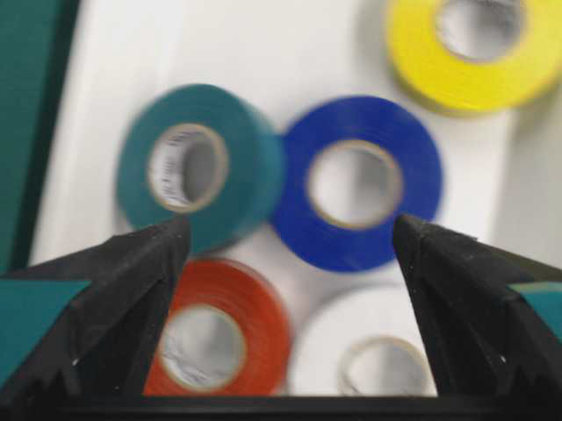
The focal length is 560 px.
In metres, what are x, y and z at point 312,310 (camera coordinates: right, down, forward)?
(0.018, 0.046, 0.247)

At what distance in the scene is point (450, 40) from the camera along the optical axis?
0.245 meters

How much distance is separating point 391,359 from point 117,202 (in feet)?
0.453

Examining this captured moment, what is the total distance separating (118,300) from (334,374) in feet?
0.483

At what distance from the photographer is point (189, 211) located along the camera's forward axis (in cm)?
22.6

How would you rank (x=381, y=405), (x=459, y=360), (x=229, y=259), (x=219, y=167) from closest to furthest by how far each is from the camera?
(x=381, y=405), (x=459, y=360), (x=219, y=167), (x=229, y=259)

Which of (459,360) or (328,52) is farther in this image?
(328,52)

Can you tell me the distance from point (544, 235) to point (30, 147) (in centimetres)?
23.7

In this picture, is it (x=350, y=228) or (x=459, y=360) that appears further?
(x=350, y=228)

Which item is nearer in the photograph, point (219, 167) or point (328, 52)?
point (219, 167)

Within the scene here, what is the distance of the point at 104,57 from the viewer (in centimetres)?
23.1

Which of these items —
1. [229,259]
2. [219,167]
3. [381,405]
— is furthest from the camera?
[229,259]

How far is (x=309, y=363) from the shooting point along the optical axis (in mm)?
228

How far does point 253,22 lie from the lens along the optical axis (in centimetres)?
25.7

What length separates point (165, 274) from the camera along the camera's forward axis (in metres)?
0.134

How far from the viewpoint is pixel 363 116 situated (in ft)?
0.753

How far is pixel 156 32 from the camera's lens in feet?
0.842

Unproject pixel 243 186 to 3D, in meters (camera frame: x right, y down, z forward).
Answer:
(-0.011, -0.008, 0.216)

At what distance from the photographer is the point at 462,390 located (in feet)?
0.385

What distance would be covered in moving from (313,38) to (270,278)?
0.110m

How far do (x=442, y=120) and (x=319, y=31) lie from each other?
68 millimetres

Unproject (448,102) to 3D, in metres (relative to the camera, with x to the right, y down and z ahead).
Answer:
(0.072, -0.043, 0.227)

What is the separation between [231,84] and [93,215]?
8.5cm
